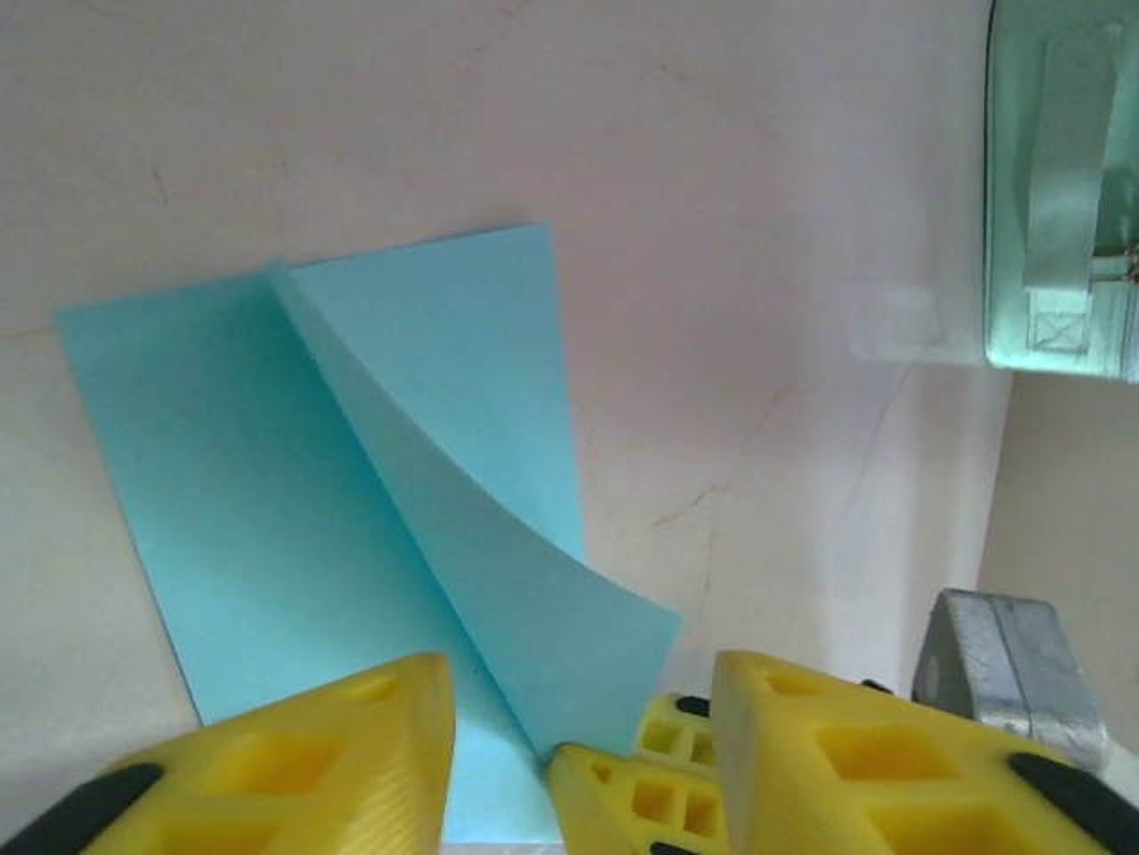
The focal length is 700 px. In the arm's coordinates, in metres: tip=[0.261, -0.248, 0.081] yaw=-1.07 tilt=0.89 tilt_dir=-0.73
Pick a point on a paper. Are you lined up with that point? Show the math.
Paper: at (290, 574)
Spot straight below the gripper: (327, 568)
Offset right in the picture ~ -0.008 m
Offset up in the picture ~ 0.001 m
Picture right, in the arm's axes = (cos(yaw), sin(yaw)) = (cos(-1.07), sin(-1.07)) = (0.480, -0.877)
Picture up, in the arm's axes = (-sin(yaw), cos(yaw)) = (0.877, 0.480)
Move = offset right * picture right + offset up * picture up = -0.008 * (0.480, -0.877) + 0.001 * (0.877, 0.480) = (-0.003, 0.007) m
Goal = tip + move = (0.261, -0.248) + (-0.003, 0.007) = (0.258, -0.241) m
Distance to move = sqrt((-0.003)**2 + 0.007**2) = 0.008 m
Lined up (within 0.02 m)? 0.008 < 0.02, so yes
